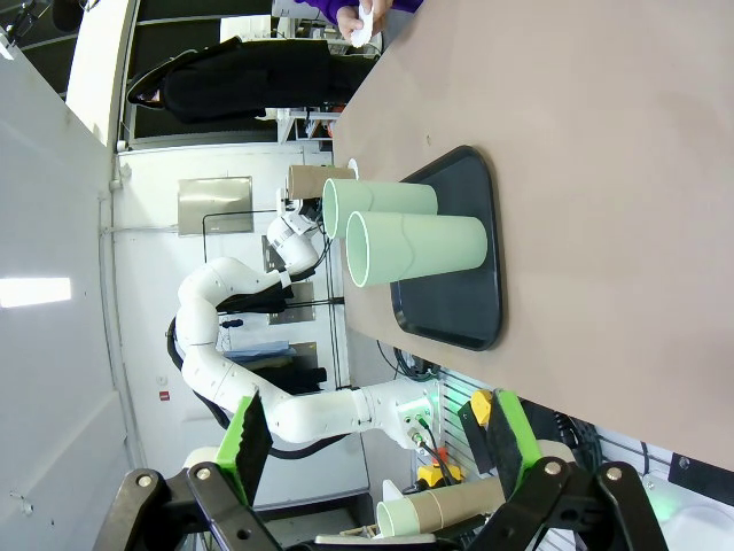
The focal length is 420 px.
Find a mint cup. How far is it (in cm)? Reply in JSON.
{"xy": [391, 246], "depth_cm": 44.5}
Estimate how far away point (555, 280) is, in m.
0.389
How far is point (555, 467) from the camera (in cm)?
9.2
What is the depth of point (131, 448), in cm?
365.7
